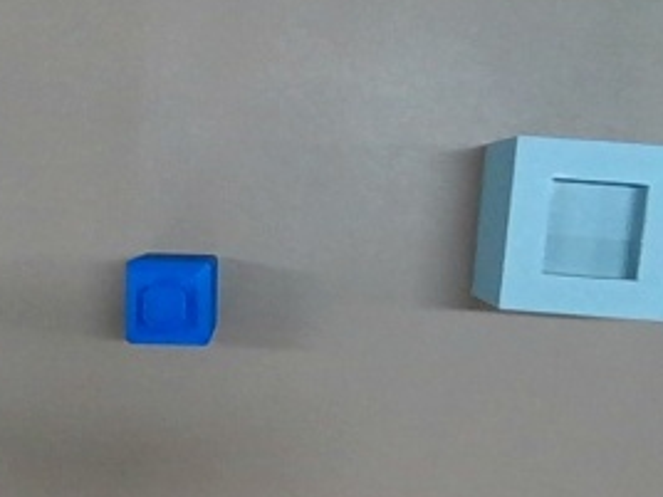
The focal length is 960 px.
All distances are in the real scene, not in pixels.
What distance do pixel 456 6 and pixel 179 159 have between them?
184 millimetres

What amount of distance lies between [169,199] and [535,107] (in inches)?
8.77

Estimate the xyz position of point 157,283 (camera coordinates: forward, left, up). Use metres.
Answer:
(0.504, 0.093, -0.019)

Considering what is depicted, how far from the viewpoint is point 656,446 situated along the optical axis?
59.4cm

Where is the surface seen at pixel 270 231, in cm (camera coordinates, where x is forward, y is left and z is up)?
(57.8, 3.8, 0.9)

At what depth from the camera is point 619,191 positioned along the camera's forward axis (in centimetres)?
51.6

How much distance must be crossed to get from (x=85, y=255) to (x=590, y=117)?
311 mm

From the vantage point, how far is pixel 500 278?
0.512m

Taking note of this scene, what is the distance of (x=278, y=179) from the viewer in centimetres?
57.7

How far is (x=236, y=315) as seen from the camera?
0.580 m

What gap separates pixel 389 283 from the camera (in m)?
0.583

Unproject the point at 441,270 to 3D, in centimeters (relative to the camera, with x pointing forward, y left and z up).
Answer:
(58.3, -6.5, -1.5)

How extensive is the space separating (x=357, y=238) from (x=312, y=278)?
0.036m

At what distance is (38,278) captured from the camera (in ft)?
1.882

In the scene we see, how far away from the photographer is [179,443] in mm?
581

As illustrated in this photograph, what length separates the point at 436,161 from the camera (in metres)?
0.580

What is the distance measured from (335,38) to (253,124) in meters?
0.069

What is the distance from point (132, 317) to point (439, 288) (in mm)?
188
